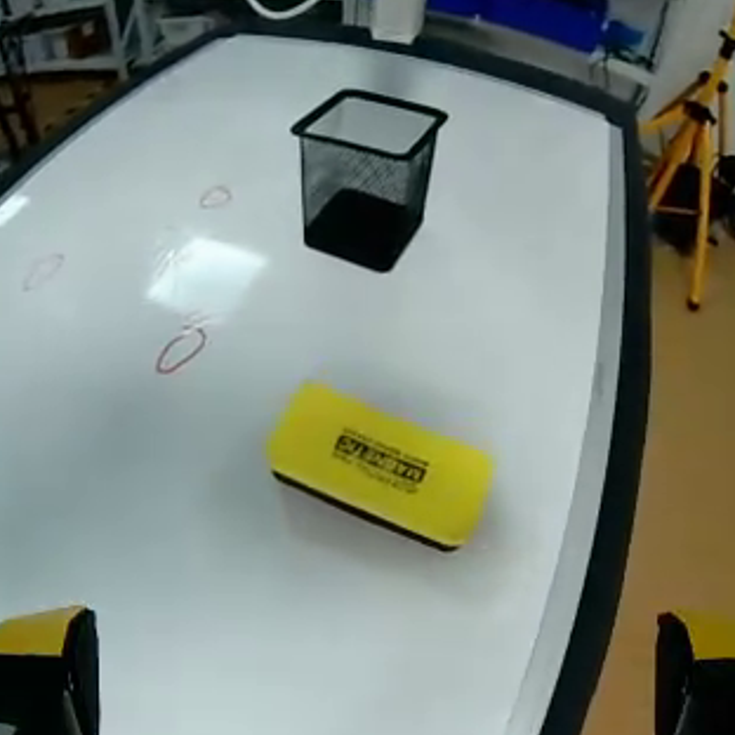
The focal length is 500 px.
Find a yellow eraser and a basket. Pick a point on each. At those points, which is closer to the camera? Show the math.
Yellow eraser: pixel (378, 465), depth ≈ 24.0 cm
Basket: pixel (361, 182), depth ≈ 28.1 cm
Comparison: 24.0 < 28.1
Closer to the camera: yellow eraser
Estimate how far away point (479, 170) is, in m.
0.41
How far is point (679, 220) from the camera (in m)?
1.53
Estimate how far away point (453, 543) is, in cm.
22.4
